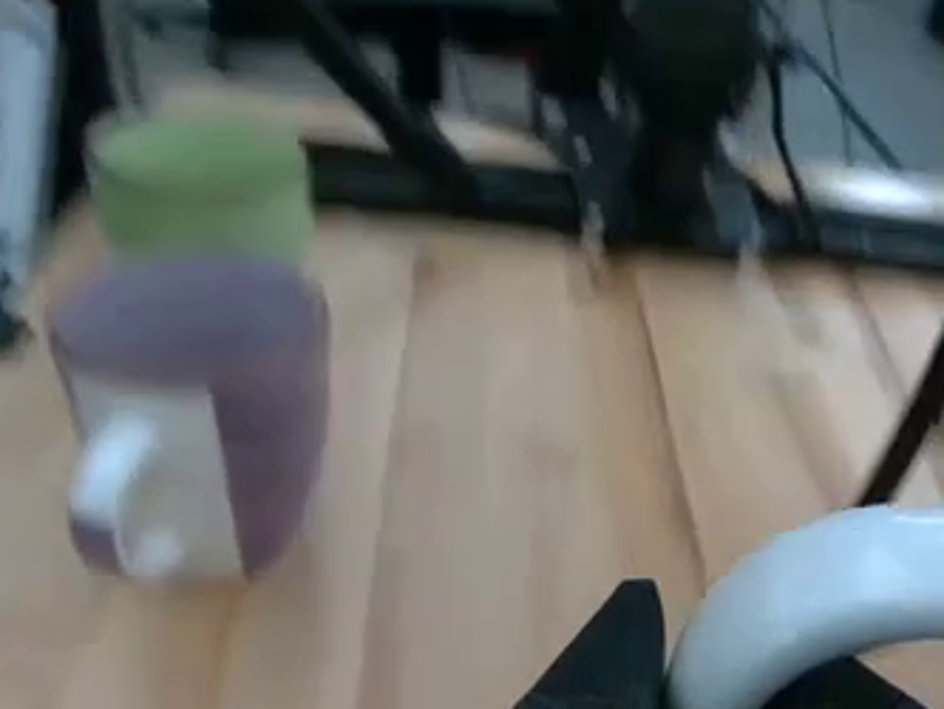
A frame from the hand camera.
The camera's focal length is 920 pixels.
[request] Suppose the white handle at column 126, row 440 gets nudged to the right in the picture; would it end up more centred?
Options: no | yes
[reply] yes
[request] For someone being photographed and looking back at this camera, is the mug at column 191, row 338 on their left or right?
Options: right | left
[reply] right
